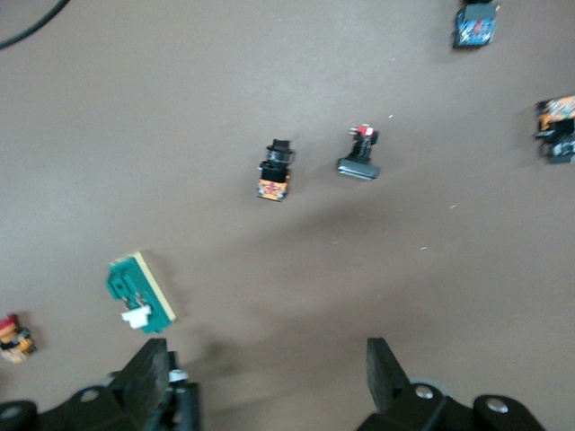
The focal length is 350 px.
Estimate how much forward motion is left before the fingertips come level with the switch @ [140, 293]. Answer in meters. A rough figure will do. Still 0.33m.
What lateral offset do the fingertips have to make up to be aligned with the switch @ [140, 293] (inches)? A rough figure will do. That's 8in to the left.
